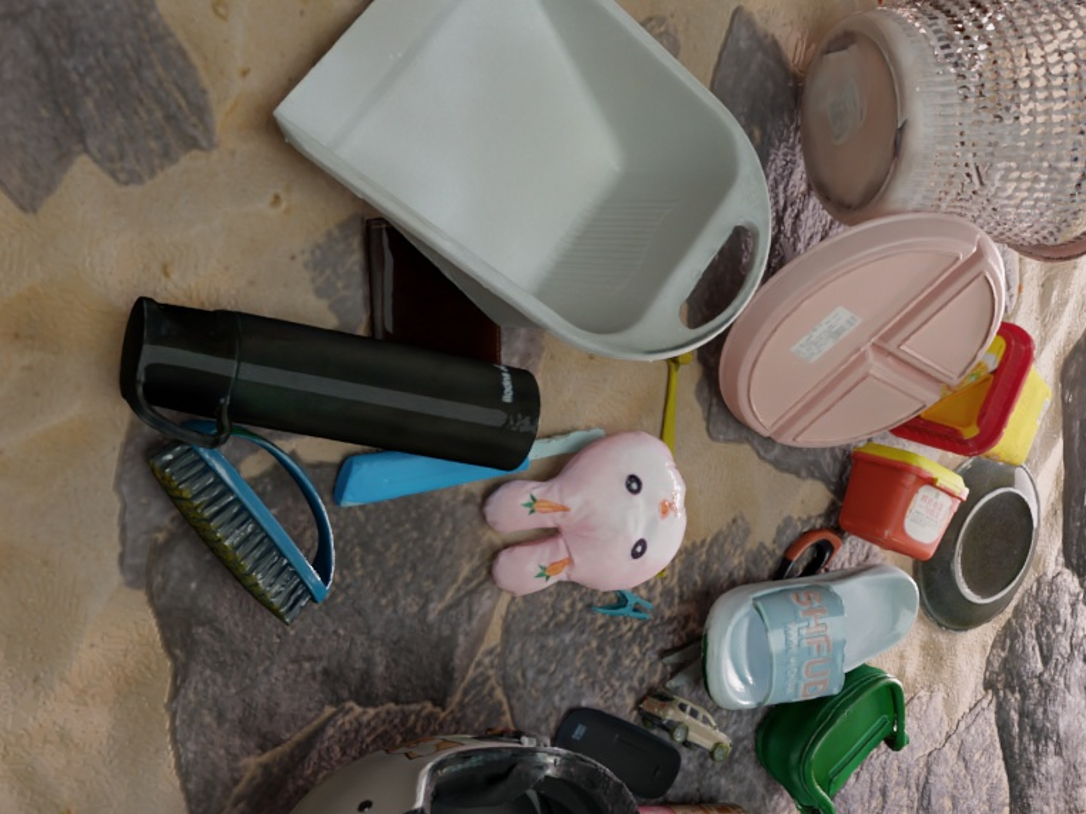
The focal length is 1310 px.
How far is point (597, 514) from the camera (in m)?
0.919
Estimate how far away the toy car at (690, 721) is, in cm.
105.3
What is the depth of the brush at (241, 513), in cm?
79.4
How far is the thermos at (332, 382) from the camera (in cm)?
78.2
